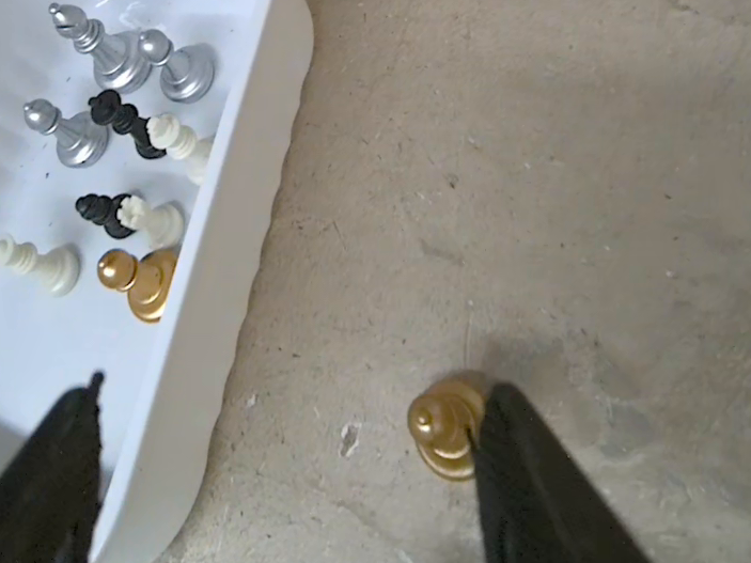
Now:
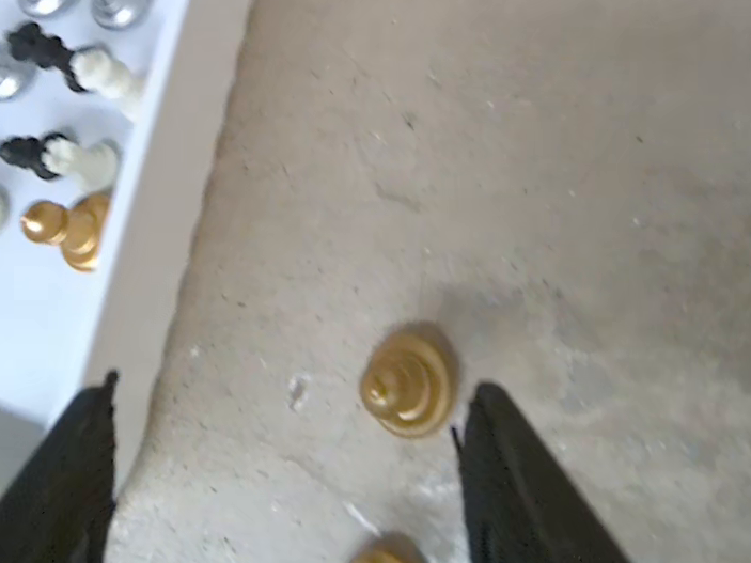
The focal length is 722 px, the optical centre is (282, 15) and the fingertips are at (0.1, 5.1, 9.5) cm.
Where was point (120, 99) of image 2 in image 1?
[186, 161]
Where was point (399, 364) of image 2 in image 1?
[445, 407]
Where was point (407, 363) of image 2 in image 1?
[454, 406]
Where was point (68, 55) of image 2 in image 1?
[142, 121]
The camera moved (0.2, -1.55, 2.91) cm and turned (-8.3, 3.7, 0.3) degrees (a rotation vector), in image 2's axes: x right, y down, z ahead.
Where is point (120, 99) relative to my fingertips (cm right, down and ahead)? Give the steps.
Same point in image 1: (186, 161)
Lens distortion: small, but non-square pixels can throw off triangulation
Depth by eye ≈ 26.7 cm
Right of the camera ≈ -6.0 cm
Down from the camera ≈ 2.9 cm
From the fingertips = (right, down, depth) - fingertips = (-6.0, 2.9, 26.7) - (0.1, 5.1, 9.5) = (-6.1, -2.2, 17.2) cm
Would the fingertips close on that exact spot? no
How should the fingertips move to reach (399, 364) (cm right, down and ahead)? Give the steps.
Same point in image 1: (445, 407)
Lens distortion: small
Without the rotation = (445, 407) rotated by (8.3, -3.7, -0.3) degrees = (390, 276)
Shift in y = 276 - 364 = -88 px
Pixels from centre = 276 - 15 = 261 px
Depth = (focal length * move down - pixels from centre * move ahead) / shift = (722 * (-1.55) - 261 * 2.91) / (-88) = (-1119.1 - 759.51) / (-88) = -1878.61 / (-88) = 21.3 cm
Right of the camera ≈ 3.5 cm
Down from the camera ≈ 9.7 cm
From the fingertips = (right, down, depth) - fingertips = (3.5, 9.7, 21.3) - (0.1, 5.1, 9.5) = (3.4, 4.6, 11.8) cm
Would the fingertips close on that exact spot? no
